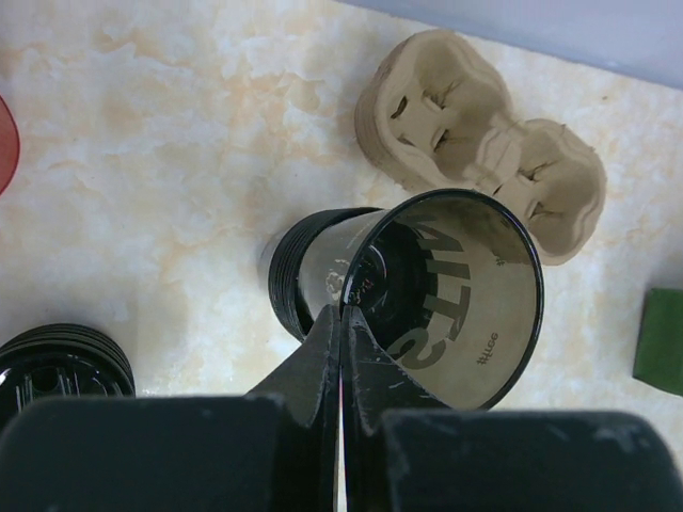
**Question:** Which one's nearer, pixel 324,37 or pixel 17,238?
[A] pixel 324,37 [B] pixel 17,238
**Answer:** [B] pixel 17,238

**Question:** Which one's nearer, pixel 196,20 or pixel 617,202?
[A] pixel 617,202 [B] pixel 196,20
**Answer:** [B] pixel 196,20

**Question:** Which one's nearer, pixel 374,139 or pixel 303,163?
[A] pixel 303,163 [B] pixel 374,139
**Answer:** [B] pixel 374,139

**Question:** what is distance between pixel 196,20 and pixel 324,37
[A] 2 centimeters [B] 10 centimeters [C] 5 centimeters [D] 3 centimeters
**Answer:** [B] 10 centimeters

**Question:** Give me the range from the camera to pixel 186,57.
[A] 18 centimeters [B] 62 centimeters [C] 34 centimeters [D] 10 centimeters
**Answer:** [C] 34 centimeters

